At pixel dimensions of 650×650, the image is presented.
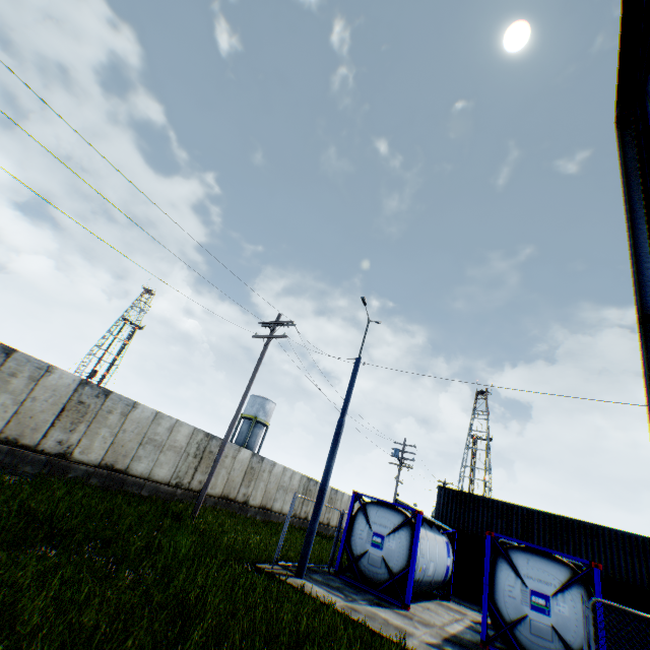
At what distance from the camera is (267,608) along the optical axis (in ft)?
20.8

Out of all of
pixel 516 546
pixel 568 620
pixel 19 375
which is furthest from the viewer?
pixel 19 375

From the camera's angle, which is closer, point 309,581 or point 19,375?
point 309,581

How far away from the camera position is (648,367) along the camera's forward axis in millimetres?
5598

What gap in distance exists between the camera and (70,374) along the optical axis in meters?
12.9

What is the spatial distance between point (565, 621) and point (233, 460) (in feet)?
52.9

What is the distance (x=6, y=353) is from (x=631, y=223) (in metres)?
18.2

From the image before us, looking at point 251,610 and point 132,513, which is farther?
point 132,513

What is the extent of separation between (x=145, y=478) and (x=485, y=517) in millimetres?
21970

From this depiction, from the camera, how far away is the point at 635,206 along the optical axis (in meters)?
6.51

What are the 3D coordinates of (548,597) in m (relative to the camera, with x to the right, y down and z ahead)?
(6.54, 7.96, 9.48)

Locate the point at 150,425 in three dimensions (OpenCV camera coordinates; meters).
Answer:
(-8.33, 4.78, 15.54)

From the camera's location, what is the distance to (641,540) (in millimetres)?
18750

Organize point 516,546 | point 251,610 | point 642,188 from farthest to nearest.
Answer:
1. point 516,546
2. point 642,188
3. point 251,610

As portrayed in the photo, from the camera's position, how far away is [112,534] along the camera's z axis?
762cm

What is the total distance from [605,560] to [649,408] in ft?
70.3

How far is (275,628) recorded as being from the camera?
5.30 m

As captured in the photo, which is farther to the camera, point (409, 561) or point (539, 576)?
point (409, 561)

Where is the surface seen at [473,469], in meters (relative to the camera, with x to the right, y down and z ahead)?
(31.13, 30.28, 68.00)

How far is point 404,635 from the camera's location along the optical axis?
8094 mm

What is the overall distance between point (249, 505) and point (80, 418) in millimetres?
11767

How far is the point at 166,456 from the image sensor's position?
1612 centimetres

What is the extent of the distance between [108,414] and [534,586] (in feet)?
54.8
